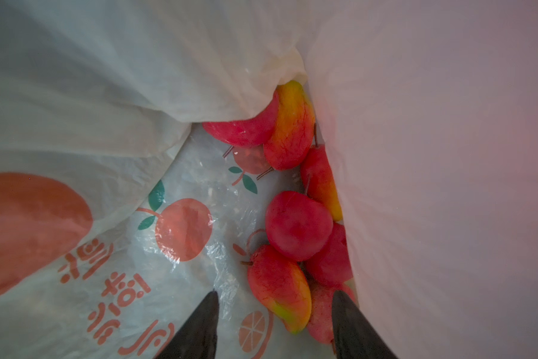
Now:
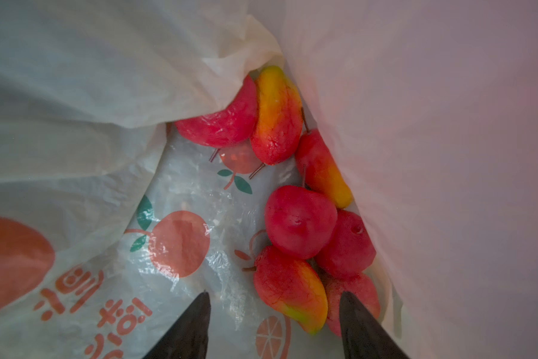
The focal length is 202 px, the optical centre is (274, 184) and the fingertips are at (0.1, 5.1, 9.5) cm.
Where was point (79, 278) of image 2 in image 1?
[95, 248]
